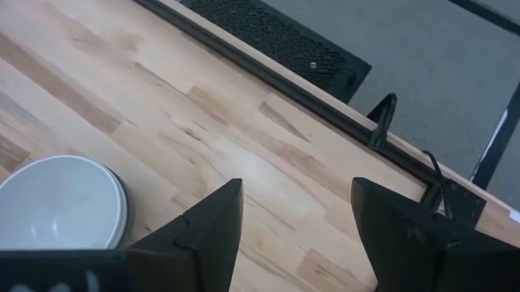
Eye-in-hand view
Input: What horizontal-and-vertical displacement aligns the gripper with the white bowl at x=57, y=206?
(A) right: 28 cm, up: 15 cm
(B) right: 28 cm, down: 15 cm
(C) left: 28 cm, up: 15 cm
(D) left: 28 cm, down: 15 cm
Output: (D) left: 28 cm, down: 15 cm
Input: Distance the end effector must still advance to draw even with the white bowl at x=57, y=206?
(A) 204 cm
(B) 45 cm
(C) 21 cm
(D) 96 cm
Output: (C) 21 cm
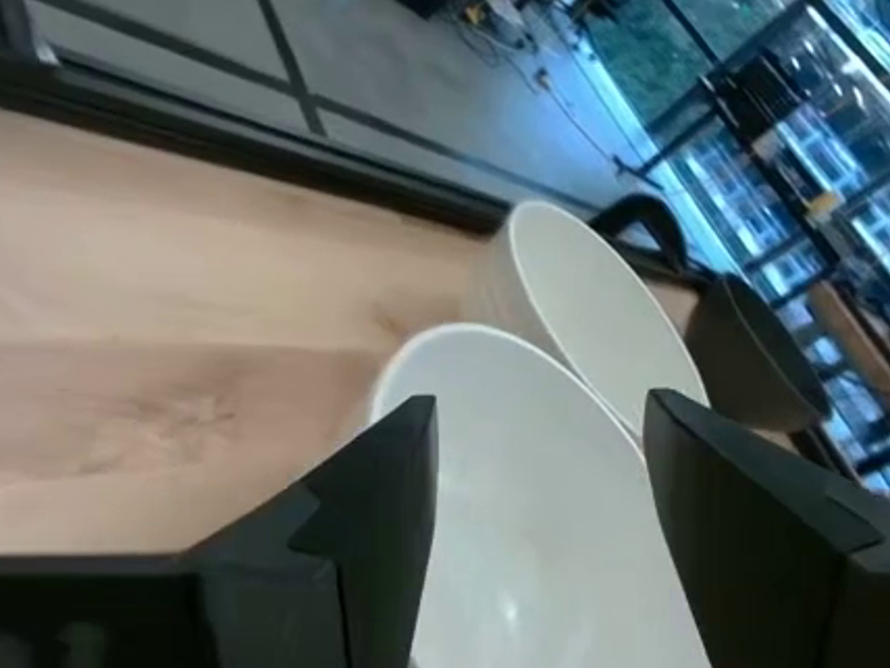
Input: Distance the end effector must still advance to draw even with the white bowl at x=560, y=294?
(A) 57 cm
(B) 26 cm
(C) 12 cm
(D) 121 cm
Output: (B) 26 cm
